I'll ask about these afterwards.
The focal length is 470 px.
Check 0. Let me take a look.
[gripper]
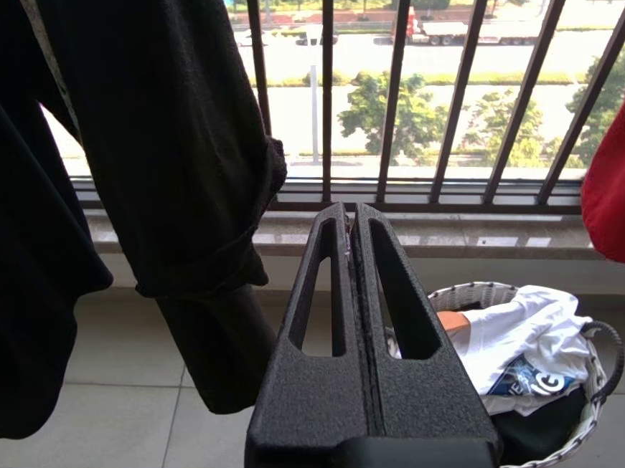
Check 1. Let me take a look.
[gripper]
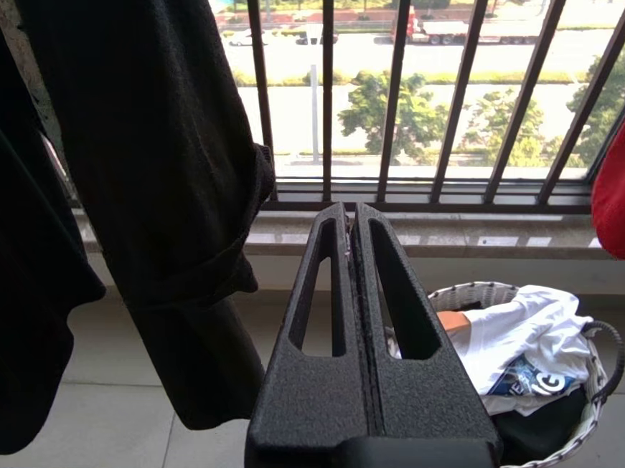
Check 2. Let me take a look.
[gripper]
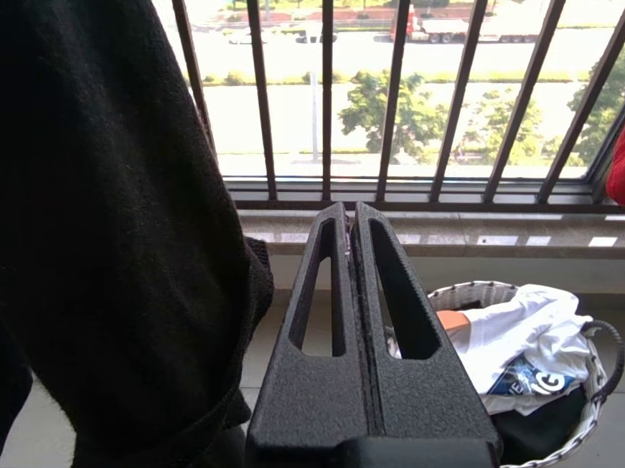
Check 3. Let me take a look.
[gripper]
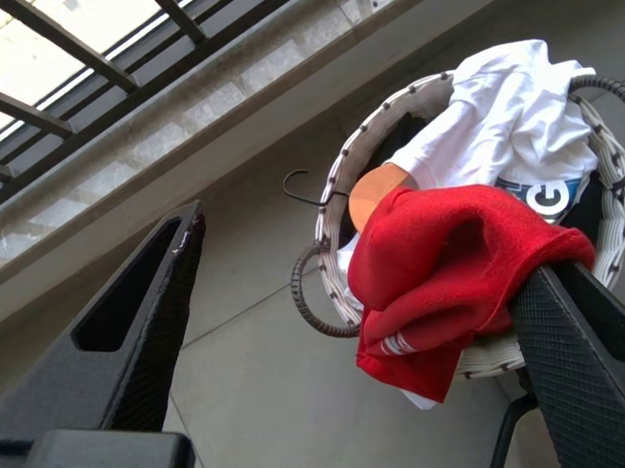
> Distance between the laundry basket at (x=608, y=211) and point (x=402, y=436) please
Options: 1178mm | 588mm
588mm
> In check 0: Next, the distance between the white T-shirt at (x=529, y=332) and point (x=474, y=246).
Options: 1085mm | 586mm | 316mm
316mm
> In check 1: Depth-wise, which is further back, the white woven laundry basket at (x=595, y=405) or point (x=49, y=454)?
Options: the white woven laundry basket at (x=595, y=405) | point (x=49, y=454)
point (x=49, y=454)
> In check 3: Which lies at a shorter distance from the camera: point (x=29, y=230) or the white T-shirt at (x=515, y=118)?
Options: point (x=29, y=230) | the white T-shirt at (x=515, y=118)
the white T-shirt at (x=515, y=118)
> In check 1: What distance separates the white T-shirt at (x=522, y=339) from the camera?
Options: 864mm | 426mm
864mm
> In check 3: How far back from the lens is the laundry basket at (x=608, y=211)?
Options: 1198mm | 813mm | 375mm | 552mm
552mm
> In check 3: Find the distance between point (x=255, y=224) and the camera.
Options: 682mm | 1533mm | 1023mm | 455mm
1023mm
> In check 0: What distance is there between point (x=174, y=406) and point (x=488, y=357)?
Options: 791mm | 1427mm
791mm
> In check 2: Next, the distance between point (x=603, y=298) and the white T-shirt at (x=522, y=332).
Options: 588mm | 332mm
588mm
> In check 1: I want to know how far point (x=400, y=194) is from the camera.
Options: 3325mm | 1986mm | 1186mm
1186mm
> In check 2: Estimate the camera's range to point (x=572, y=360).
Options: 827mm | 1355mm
827mm
